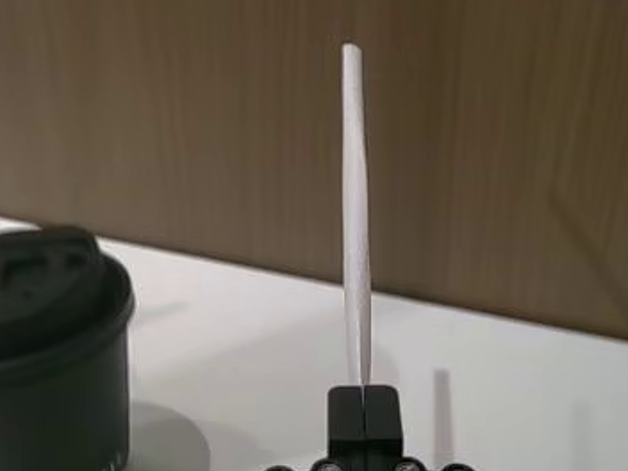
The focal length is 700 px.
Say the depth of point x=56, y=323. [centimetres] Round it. About 23cm.
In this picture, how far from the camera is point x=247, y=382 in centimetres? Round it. About 32cm.
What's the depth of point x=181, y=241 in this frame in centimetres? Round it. About 50cm.
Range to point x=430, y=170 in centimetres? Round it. About 40cm.
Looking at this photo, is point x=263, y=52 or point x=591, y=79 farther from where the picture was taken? Point x=263, y=52.
